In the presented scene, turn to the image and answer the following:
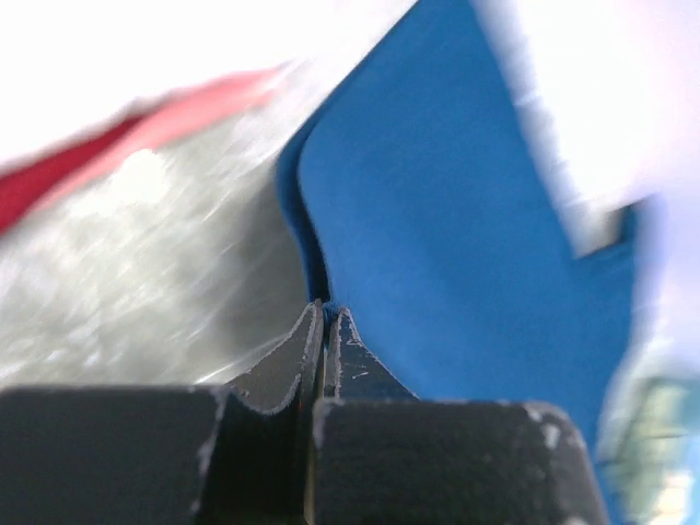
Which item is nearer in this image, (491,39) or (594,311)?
(491,39)

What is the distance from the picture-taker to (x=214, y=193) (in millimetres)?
276

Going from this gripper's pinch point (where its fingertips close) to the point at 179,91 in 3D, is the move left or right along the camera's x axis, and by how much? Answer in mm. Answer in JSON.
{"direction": "left", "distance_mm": 71}

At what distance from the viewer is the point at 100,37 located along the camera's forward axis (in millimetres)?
157

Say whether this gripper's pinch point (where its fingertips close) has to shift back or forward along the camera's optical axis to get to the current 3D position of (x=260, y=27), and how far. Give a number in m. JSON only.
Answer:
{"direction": "forward", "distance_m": 0.048}

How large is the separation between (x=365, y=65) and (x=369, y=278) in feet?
0.53

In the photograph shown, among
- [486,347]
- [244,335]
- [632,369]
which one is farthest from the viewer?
[632,369]

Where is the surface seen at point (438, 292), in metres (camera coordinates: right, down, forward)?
(0.078, 0.024, 0.372)

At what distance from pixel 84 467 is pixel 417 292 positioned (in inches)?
13.16

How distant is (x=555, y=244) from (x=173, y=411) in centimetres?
50.4

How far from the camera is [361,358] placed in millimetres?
96

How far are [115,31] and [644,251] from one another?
66.3 centimetres

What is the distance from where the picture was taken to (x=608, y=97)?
1.696ft

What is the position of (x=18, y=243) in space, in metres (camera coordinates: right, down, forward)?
(-0.175, -0.012, 0.224)

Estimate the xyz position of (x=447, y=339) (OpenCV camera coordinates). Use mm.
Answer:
(89, 66, 381)

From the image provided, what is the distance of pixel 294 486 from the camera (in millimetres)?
63

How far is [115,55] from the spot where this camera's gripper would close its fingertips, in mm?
130

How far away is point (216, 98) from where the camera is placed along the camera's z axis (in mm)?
250

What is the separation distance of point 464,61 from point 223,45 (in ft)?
0.82

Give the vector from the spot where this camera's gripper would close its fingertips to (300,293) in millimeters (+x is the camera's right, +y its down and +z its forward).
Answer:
(-30, 3, 171)

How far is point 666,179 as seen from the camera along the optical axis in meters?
0.54

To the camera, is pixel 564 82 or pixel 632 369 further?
pixel 632 369

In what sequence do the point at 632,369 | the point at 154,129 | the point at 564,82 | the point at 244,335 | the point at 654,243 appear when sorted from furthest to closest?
the point at 632,369 → the point at 654,243 → the point at 564,82 → the point at 244,335 → the point at 154,129

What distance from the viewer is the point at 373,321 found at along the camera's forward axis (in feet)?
1.05

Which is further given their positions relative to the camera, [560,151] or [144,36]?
[560,151]

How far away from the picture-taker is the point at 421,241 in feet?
1.17

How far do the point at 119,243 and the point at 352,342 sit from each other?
0.656 ft
